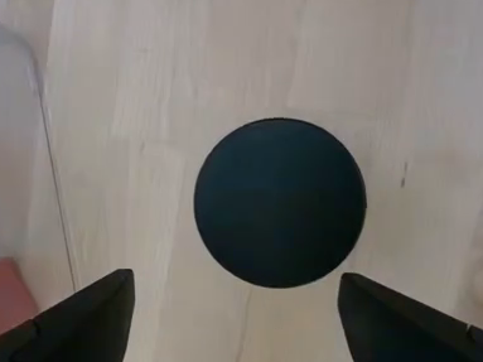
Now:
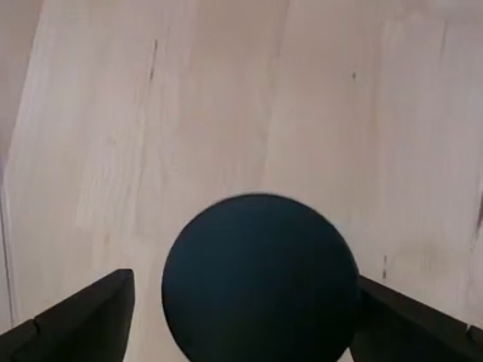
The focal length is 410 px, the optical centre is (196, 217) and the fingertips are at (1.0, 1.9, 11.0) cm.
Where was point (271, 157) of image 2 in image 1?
[301, 66]
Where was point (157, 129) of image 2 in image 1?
[187, 38]
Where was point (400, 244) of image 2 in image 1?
[421, 152]
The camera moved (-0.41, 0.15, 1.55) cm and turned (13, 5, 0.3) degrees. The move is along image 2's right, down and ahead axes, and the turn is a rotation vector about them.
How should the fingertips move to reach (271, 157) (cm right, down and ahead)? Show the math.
Match in image 1: (301, 66)
Lens distortion: small
Without the rotation = (301, 66) rotated by (-13, -5, -0.3) degrees = (258, 166)
Parallax in x = 258 - 271 = -13 px
Pixels from centre = 258 - 196 = 62 px
Depth = (focal length * move right - pixels from centre * move ahead) / parallax = (410 * (-0.41) - 62 * 1.55) / (-13) = (-168.1 - 96.1) / (-13) = -264.2 / (-13) = 20.3 cm
Right of the camera = (x - centre x) * depth / focal length = (271 - 196) * 20.3 / 410 = 3.7 cm
Down from the camera = (y - centre y) * depth / focal length = (157 - 217) * 20.3 / 410 = -3.0 cm
From the fingertips = (right, down, depth) - fingertips = (3.7, -3.0, 20.3) - (1.0, 1.9, 11.0) = (2.7, -4.9, 9.3) cm
Would closing now pinch that exact spot? no
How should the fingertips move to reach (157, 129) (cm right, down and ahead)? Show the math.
Match in image 1: (187, 38)
Lens distortion: small, but the point shifts too little to triangulate reliably
Depth: about 21.3 cm
Right of the camera = (x - centre x) * depth / focal length = (157 - 196) * 21.3 / 410 = -2.0 cm
Down from the camera = (y - centre y) * depth / focal length = (129 - 217) * 21.3 / 410 = -4.6 cm
From the fingertips = (right, down, depth) - fingertips = (-2.0, -4.6, 21.3) - (1.0, 1.9, 11.0) = (-3.0, -6.5, 10.3) cm
Would closing now pinch that exact spot? no
